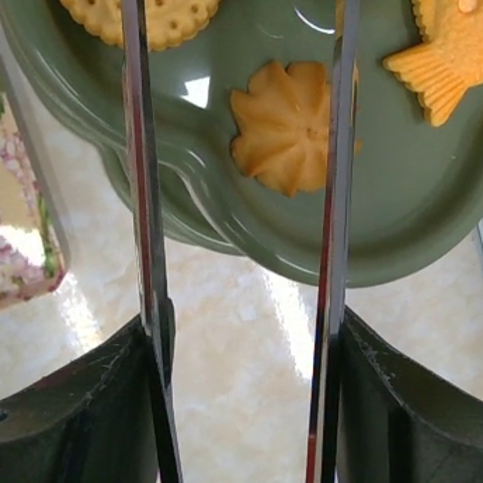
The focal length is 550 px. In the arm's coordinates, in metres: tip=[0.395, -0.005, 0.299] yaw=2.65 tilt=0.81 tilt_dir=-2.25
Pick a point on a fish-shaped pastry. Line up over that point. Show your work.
Fish-shaped pastry: at (466, 11)
Going straight down, the gripper lands at: (181, 233)
Offset right in the picture ≈ 0.070 m
Offset up in the picture ≈ 0.089 m
Picture right, in the arm's axes = (cos(yaw), sin(yaw)) = (cos(2.65), sin(2.65)) = (-0.882, 0.472)
Picture up, in the arm's axes = (-sin(yaw), cos(yaw)) = (-0.472, -0.882)
Move = offset right × picture right + offset up × picture up = 0.070 × (-0.882, 0.472) + 0.089 × (-0.472, -0.882) = (-0.104, -0.045) m
Goal = tip + move = (0.395, -0.005) + (-0.104, -0.045) = (0.291, -0.050) m
Distance to move = √((-0.104)² + (-0.045)²) = 0.113 m
Lined up before the move (within 0.02 m)? 0.113 ≥ 0.02, so no
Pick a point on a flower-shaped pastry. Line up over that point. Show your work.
Flower-shaped pastry: at (280, 146)
Going straight down, the gripper lands at: (181, 233)
Offset right in the picture ≈ 0.013 m
Offset up in the picture ≈ 0.046 m
Picture right, in the arm's axes = (cos(yaw), sin(yaw)) = (cos(2.65), sin(2.65)) = (-0.882, 0.472)
Picture up, in the arm's axes = (-sin(yaw), cos(yaw)) = (-0.472, -0.882)
Move = offset right × picture right + offset up × picture up = 0.013 × (-0.882, 0.472) + 0.046 × (-0.472, -0.882) = (-0.033, -0.034) m
Goal = tip + move = (0.395, -0.005) + (-0.033, -0.034) = (0.362, -0.039) m
Distance to move = √((-0.033)² + (-0.034)²) = 0.047 m
Lined up before the move (within 0.02 m)? 0.047 ≥ 0.02, so no
